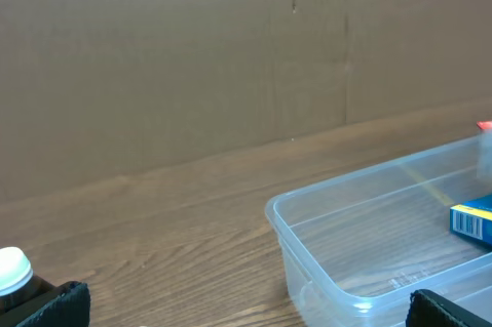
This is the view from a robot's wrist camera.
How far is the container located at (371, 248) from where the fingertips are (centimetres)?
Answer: Estimated at 28.7 centimetres.
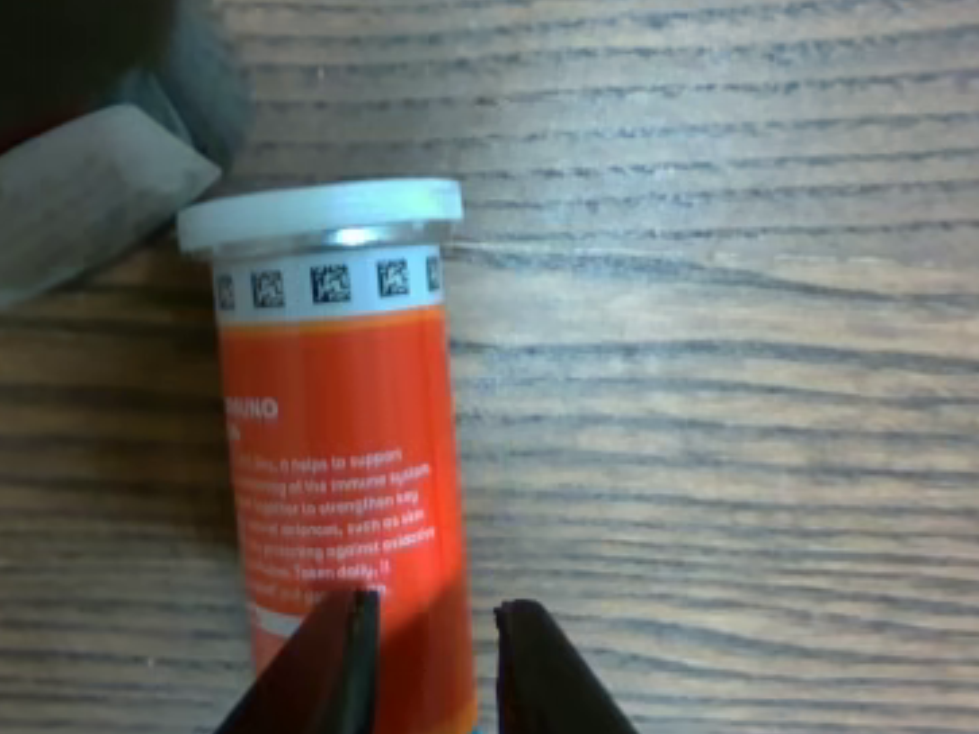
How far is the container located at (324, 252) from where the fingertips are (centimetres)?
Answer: Estimated at 4.3 centimetres.
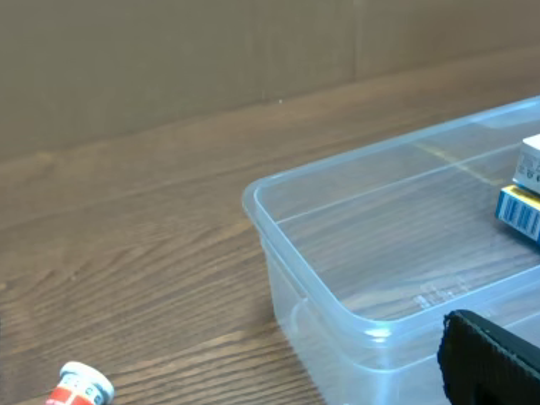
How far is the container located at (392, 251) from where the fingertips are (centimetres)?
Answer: Estimated at 29.1 centimetres.
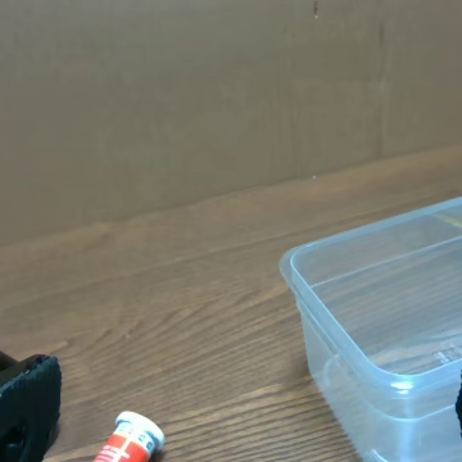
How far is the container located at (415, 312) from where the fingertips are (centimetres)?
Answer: Estimated at 29.0 centimetres.
